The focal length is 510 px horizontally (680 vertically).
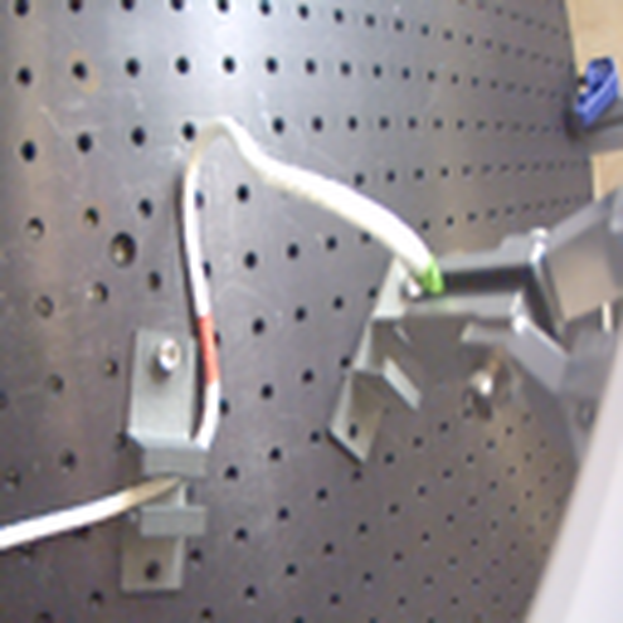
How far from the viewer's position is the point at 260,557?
25.1 centimetres

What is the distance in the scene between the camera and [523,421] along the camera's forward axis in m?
0.39

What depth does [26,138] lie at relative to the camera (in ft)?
0.61

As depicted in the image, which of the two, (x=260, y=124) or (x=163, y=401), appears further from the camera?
(x=260, y=124)

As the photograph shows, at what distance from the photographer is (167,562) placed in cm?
22.0

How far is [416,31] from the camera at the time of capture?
0.32 meters

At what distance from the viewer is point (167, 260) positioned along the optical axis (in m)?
0.23

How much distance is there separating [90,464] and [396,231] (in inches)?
6.00

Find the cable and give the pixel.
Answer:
(294, 177)

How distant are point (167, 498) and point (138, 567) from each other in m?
0.03

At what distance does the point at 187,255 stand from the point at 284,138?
7.3 centimetres

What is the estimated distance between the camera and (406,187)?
311mm

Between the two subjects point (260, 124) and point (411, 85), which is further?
point (411, 85)

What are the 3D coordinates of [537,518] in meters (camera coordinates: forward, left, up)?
(0.403, -0.192, -0.133)

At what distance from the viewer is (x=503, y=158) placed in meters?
0.37

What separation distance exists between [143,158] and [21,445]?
0.356 ft

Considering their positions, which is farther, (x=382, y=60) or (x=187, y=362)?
(x=382, y=60)

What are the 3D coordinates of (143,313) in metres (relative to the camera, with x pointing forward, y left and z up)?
(0.218, 0.076, 0.000)
